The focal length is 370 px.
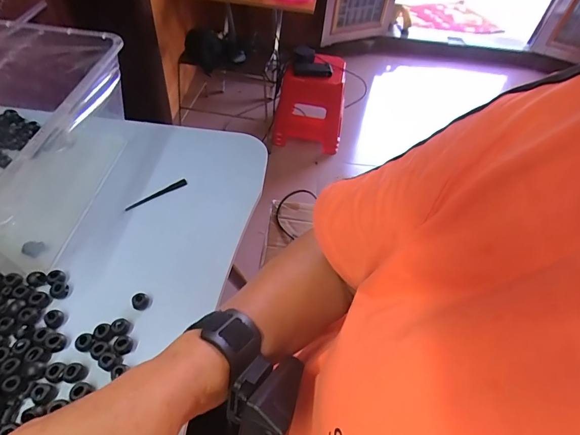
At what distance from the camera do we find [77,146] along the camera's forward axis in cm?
53.7

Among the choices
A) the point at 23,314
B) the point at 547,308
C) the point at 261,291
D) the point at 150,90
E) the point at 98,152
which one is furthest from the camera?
the point at 150,90

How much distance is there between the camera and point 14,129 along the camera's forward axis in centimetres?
55.1

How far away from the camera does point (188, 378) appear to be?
0.716 feet

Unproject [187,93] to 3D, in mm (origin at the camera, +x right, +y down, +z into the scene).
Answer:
(-658, -794, 2344)

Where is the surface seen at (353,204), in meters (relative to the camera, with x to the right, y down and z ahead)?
(0.048, -0.010, 0.275)

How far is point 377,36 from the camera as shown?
7.875 ft

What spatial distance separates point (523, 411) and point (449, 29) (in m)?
2.752

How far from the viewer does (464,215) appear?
19.0 centimetres

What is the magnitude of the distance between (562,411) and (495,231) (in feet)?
0.256

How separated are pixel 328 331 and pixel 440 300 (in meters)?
0.163

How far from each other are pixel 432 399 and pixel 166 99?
5.946ft

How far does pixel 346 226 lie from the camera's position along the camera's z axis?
0.279m

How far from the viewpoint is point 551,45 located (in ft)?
6.564

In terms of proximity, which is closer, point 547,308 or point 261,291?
point 547,308

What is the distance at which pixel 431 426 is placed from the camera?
16.5 centimetres

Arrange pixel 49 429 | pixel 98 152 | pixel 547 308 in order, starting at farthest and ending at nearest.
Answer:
1. pixel 98 152
2. pixel 49 429
3. pixel 547 308

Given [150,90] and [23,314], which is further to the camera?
[150,90]

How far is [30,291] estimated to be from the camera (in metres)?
0.393

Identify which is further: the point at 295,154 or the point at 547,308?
the point at 295,154

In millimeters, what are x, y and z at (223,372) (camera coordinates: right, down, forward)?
(-43, 100, 236)

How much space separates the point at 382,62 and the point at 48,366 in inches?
109.66

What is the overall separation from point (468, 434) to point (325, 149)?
5.314ft
